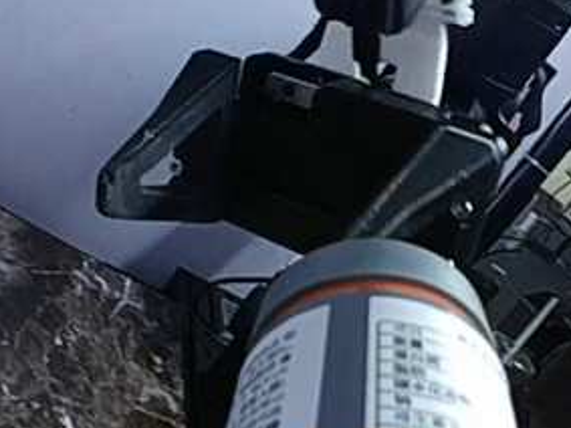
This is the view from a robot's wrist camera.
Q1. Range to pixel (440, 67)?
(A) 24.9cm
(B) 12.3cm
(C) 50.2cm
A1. A

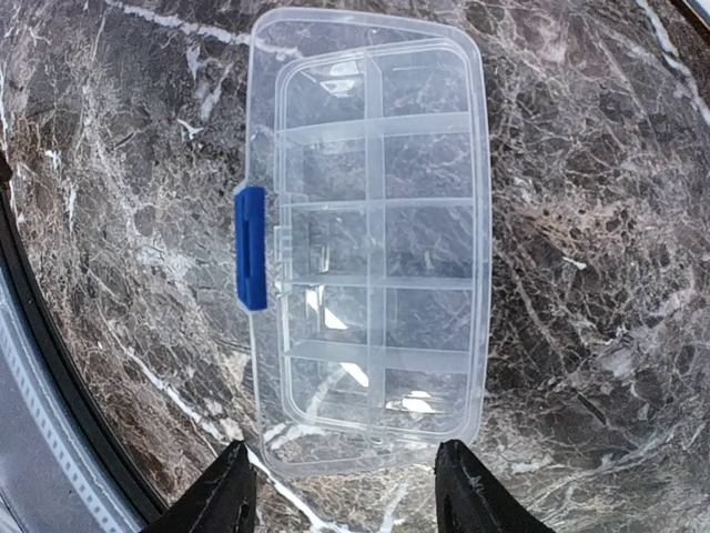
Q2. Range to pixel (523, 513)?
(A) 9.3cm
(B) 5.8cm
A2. B

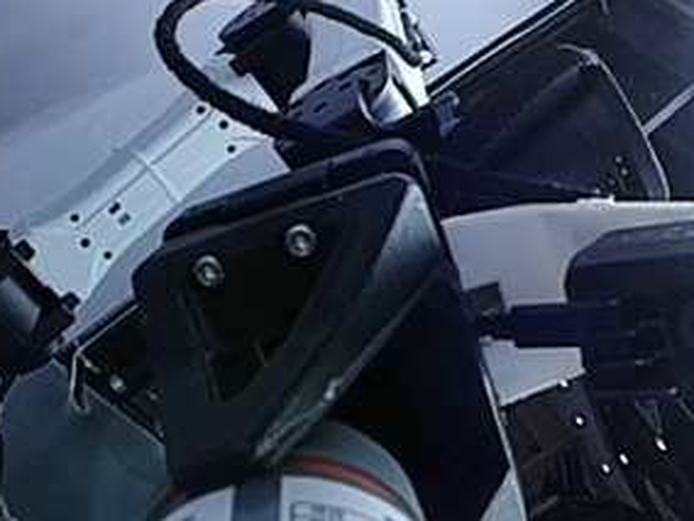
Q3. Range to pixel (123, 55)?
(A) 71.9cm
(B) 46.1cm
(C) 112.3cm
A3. A

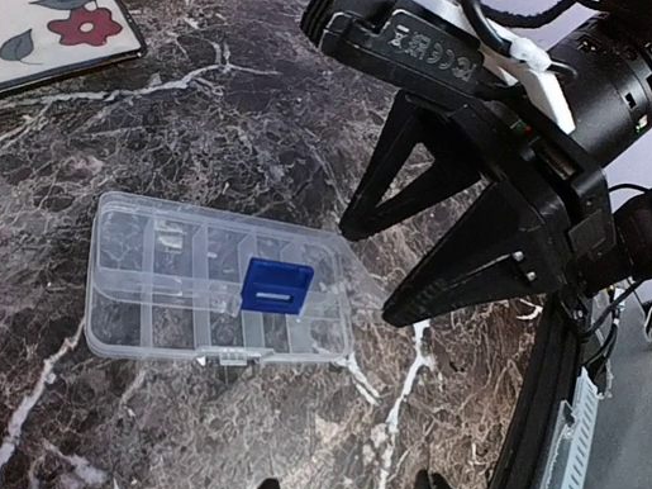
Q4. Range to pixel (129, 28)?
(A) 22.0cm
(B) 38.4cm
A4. A

